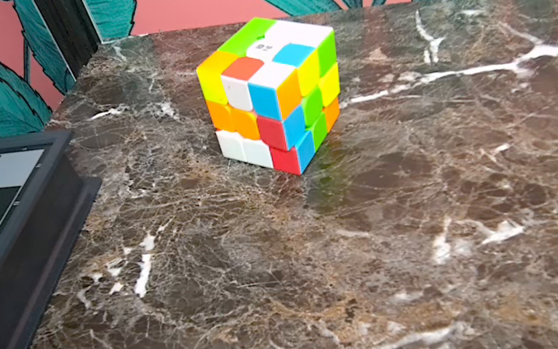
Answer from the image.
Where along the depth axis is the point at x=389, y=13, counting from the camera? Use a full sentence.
Seen from the camera, the point at x=389, y=13 lies at a depth of 37.3 cm.
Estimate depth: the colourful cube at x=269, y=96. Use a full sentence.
The camera depth at the colourful cube at x=269, y=96 is 23.1 cm.
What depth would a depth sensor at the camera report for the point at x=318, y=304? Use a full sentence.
The estimated depth of the point at x=318, y=304 from the camera is 19.7 cm.
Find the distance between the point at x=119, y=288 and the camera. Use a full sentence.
Looking through the camera, the point at x=119, y=288 is about 22.5 cm away.
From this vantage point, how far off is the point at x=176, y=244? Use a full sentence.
The point at x=176, y=244 sits 24.0 cm from the camera.
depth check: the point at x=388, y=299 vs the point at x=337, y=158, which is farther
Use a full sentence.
Of the point at x=388, y=299 and the point at x=337, y=158, the one sitting further away is the point at x=337, y=158.
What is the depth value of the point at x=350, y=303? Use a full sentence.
In camera coordinates, the point at x=350, y=303 has a depth of 19.5 cm.
